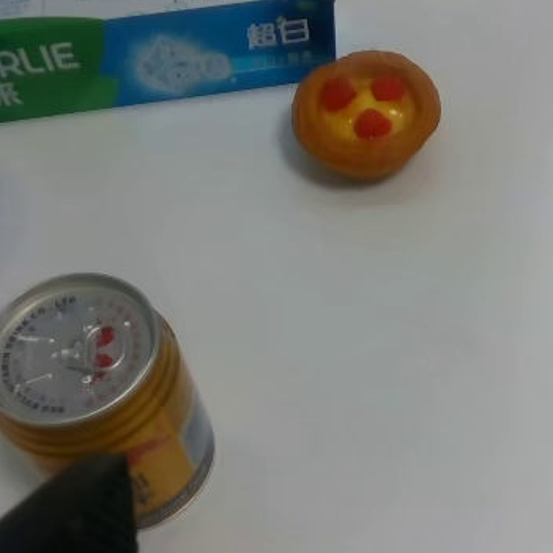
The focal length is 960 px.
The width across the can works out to 63 millimetres.
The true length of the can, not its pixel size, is 100 millimetres.
